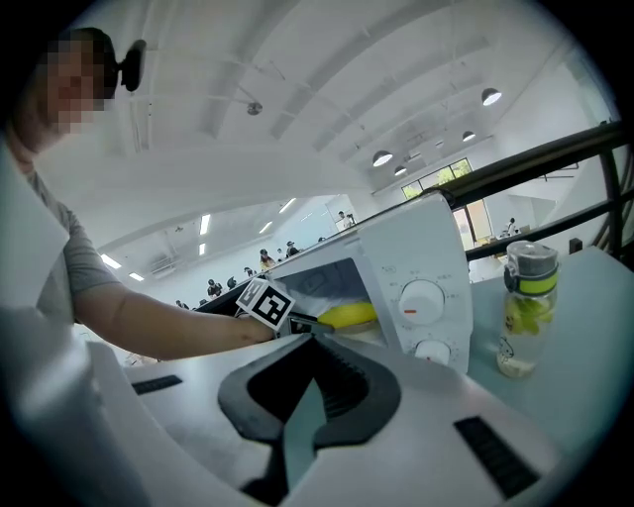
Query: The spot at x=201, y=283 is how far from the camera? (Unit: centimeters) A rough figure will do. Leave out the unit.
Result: 514
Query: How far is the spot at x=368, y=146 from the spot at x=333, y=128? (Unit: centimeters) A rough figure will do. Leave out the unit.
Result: 161
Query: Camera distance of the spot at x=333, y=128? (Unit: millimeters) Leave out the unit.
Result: 3198
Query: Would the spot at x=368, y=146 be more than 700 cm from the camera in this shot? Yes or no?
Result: No
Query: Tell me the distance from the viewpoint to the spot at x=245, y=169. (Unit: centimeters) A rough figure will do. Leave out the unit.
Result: 227
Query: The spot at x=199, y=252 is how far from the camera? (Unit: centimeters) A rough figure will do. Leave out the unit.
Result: 476
